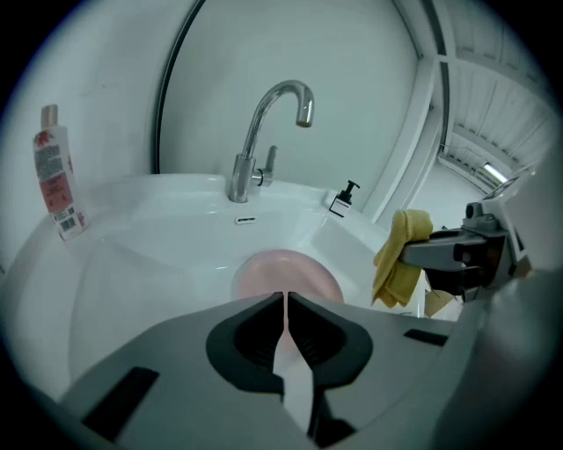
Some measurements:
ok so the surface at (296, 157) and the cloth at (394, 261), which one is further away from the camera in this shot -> the surface at (296, 157)
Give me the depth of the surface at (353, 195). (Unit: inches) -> ~40.3 in
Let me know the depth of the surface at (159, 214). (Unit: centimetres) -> ~18.9 cm
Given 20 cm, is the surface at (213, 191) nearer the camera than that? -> no
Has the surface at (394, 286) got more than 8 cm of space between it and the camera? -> yes
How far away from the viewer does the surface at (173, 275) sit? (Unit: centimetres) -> ~22.9 cm
